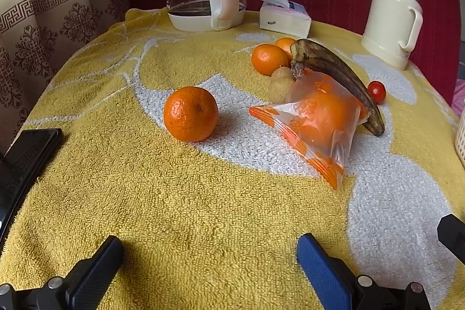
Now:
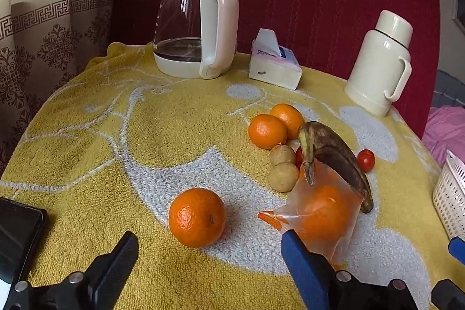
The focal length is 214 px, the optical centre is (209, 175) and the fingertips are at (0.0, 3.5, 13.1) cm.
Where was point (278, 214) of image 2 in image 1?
[269, 106]
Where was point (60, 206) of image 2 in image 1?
[74, 127]
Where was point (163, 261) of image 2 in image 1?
[157, 156]
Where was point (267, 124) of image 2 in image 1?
[267, 51]
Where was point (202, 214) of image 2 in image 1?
[192, 103]
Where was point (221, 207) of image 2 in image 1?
[211, 101]
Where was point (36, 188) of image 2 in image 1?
[56, 119]
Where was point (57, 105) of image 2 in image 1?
[80, 60]
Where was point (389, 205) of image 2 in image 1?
[406, 137]
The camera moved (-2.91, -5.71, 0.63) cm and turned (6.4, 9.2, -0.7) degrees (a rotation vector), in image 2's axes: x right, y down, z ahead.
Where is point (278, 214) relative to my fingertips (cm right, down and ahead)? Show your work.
Match in image 1: (269, 106)
Lens distortion: too large to triangulate
Depth ~ 13.9 cm
Right of the camera ~ 4.7 cm
Down from the camera ~ 2.7 cm
Offset = (right, down, depth) - fingertips = (4.7, 2.7, 13.9) - (0.0, 3.5, 13.1) = (4.7, -0.8, 0.8) cm
If I closed now, would that point be between the fingertips? maybe
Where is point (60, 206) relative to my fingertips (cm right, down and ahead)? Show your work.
Match in image 1: (74, 127)
Lens distortion: too large to triangulate
Depth ~ 15.2 cm
Right of the camera ~ -13.0 cm
Down from the camera ~ 2.7 cm
Offset = (right, down, depth) - fingertips = (-13.0, 2.7, 15.2) - (0.0, 3.5, 13.1) = (-13.0, -0.8, 2.1) cm
If I closed now, would that point be between the fingertips? no
